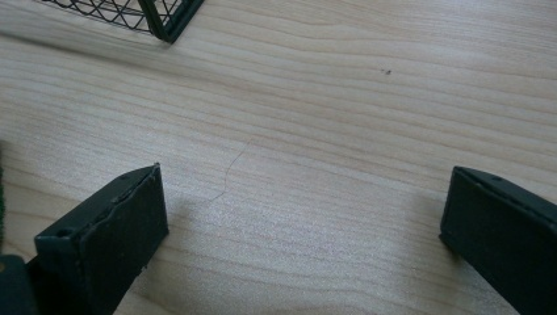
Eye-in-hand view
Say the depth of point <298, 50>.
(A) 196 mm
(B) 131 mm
(B) 131 mm
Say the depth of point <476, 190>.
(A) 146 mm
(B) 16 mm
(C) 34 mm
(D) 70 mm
(D) 70 mm
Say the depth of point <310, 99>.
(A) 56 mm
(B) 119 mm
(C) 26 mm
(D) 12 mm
(B) 119 mm
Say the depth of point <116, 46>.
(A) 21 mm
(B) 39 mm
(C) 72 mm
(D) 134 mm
(D) 134 mm
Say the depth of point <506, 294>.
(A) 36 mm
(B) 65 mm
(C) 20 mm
(B) 65 mm
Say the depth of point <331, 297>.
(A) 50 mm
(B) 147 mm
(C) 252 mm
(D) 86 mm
(D) 86 mm
